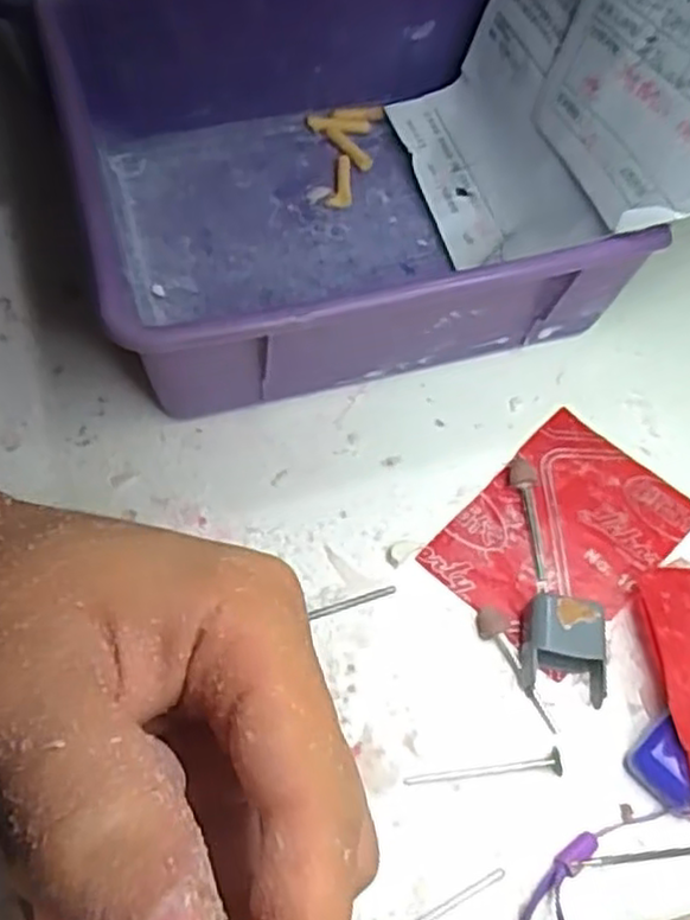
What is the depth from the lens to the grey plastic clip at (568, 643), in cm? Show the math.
Edges: (594, 602), (594, 706)
Physical size parallel to the image plane ~ 3.1 cm
Size in the image = 706 - 602 = 104 px
Focal length ~ 830 px
Depth = focal length * physical size / size in the image = 830 * 3.1 / 104 = 24.7 cm
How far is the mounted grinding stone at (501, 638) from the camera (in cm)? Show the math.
Edges: (480, 607), (555, 734)
Physical size parallel to the image plane ~ 4.5 cm
Size in the image = sqrt((555 - 480)**2 + (734 - 607)**2) = 147 px
Depth = focal length * physical size / size in the image = 830 * 4.5 / 147 = 25.4 cm
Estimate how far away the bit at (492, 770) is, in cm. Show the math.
Edges: (405, 777), (563, 766)
Physical size parallel to the image plane ~ 4.6 cm
Size in the image = sqrt((563 - 405)**2 + (777 - 766)**2) = 158 px
Depth = focal length * physical size / size in the image = 830 * 4.6 / 158 = 24.2 cm
